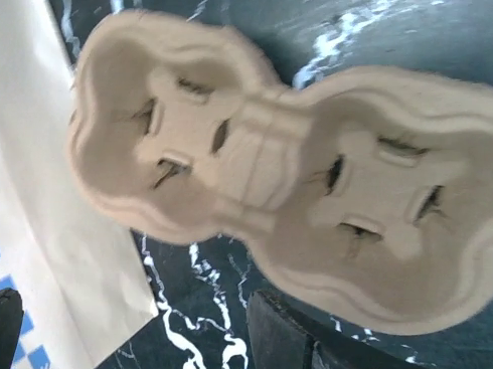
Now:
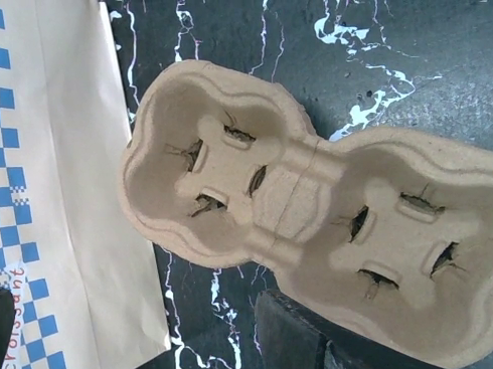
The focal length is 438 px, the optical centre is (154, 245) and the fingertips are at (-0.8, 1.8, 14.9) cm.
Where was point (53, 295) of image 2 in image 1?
[22, 290]
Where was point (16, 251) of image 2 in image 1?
out of view
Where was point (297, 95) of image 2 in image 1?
[253, 31]
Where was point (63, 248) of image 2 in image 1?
[25, 239]
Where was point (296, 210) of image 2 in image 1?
[263, 176]
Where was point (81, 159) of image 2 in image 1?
[27, 135]
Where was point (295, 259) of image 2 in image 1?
[268, 227]
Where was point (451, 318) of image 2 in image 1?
[438, 273]
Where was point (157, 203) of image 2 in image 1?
[116, 176]
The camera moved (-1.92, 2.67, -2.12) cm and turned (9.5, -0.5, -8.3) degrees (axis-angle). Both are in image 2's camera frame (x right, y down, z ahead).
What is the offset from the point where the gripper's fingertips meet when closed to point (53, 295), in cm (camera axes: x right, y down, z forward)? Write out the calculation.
In image 1: (22, 290)
Lens distortion: small
Corrected for the turn = (22, 290) rotated by (-9.5, 0.5, 8.3) degrees = (12, 345)
Shift in y = 345 - 295 = 50 px
Pixels from centre = 345 - 245 = 100 px
Depth = (focal length * move down - pixels from centre * move ahead) / shift = (438 * 2.67 - 100 * (-2.12)) / 50 = (1169.46 - (-212)) / 50 = 1381.46 / 50 = 27.6 cm
Right of the camera = (x - centre x) * depth / focal length = (53 - 154) * 27.6 / 438 = -6.4 cm
Down from the camera = (y - centre y) * depth / focal length = (295 - 245) * 27.6 / 438 = 3.2 cm
From the fingertips = (right, down, depth) - fingertips = (-6.4, 3.2, 27.6) - (-0.8, 1.8, 14.9) = (-5.6, 1.4, 12.7) cm
Between the fingers? no
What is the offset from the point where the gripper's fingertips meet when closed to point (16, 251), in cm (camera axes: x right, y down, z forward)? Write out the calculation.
In image 1: out of view, so can't triangulate
Estimated depth ≈ 25.9 cm
Right of the camera = (x - centre x) * depth / focal length = (16 - 154) * 25.9 / 438 = -8.2 cm
Down from the camera = (y - centre y) * depth / focal length = (251 - 245) * 25.9 / 438 = 0.4 cm
From the fingertips = (right, down, depth) - fingertips = (-8.2, 0.4, 25.9) - (-0.8, 1.8, 14.9) = (-7.4, -1.4, 11.0) cm
Between the fingers? no
